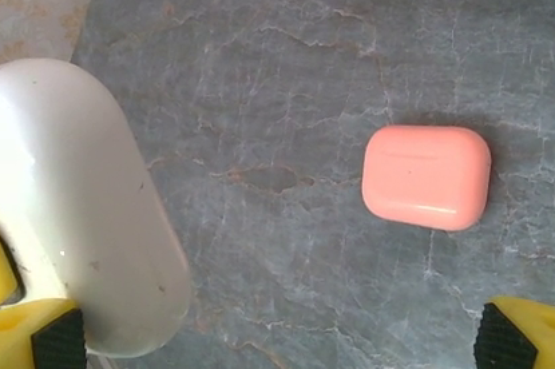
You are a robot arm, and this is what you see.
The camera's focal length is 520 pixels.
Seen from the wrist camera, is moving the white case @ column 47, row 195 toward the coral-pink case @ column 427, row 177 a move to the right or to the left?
right
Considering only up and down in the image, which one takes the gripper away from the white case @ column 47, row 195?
down
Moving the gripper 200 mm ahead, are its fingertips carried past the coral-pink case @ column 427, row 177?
yes
